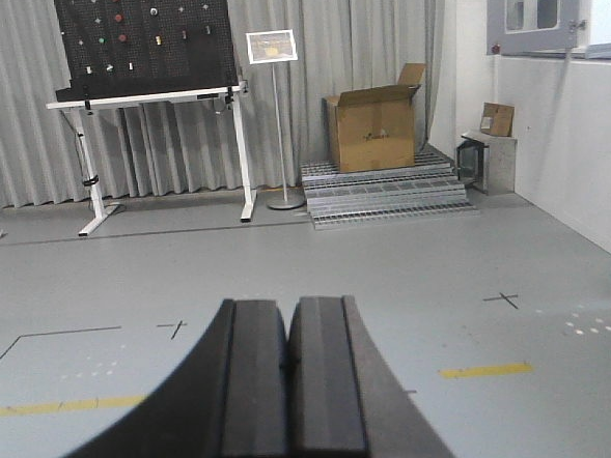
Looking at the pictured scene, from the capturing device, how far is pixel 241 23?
3.490 meters

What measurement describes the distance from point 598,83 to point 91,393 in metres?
2.407

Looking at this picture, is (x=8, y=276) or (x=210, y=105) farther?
(x=210, y=105)

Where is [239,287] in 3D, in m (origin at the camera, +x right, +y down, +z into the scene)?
(-0.301, 0.266, 2.328)

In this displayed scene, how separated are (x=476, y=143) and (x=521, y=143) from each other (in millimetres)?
270

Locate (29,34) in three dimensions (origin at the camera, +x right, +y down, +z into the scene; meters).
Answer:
(-1.945, -1.372, 3.509)

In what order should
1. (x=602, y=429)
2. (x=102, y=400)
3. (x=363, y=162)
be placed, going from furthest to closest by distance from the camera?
(x=363, y=162) → (x=102, y=400) → (x=602, y=429)

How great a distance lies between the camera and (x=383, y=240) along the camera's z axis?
273.1 cm

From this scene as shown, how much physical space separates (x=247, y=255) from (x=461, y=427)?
1.491 metres

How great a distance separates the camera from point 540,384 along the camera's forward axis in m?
1.571

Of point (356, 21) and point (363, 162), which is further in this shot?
point (356, 21)

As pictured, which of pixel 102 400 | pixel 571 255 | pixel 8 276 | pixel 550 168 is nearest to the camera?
pixel 102 400

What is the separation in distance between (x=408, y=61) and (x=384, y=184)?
3.331 feet

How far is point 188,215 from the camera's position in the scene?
3.436m

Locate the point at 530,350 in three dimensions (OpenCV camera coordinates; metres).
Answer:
(0.733, 0.396, 1.735)

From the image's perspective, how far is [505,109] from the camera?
3221 millimetres

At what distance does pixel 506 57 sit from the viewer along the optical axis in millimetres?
3246

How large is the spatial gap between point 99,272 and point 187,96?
1120 millimetres

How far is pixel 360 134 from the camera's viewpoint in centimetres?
322.2

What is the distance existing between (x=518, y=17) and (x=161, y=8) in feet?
6.192

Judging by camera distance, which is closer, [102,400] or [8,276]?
[102,400]

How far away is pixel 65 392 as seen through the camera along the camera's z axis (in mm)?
1690

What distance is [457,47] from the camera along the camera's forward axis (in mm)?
3522
